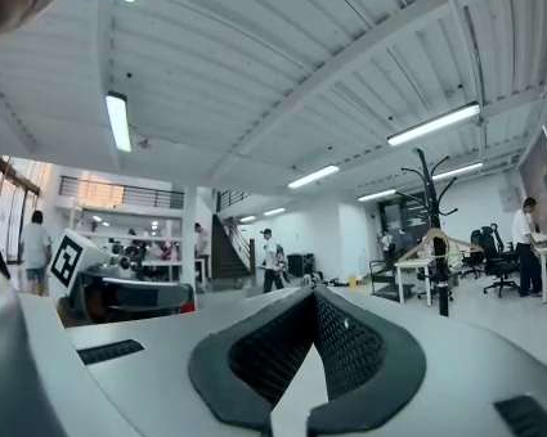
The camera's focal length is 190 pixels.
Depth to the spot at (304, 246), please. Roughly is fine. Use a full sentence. In camera coordinates, the spot at (304, 246) has a depth of 578 centimetres.
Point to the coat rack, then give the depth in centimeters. (436, 234), 76 centimetres
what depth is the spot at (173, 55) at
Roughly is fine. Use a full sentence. The spot at (173, 55) lies at roughly 136 centimetres from the camera.
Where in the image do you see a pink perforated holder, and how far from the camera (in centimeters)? I can't find the pink perforated holder in this picture.
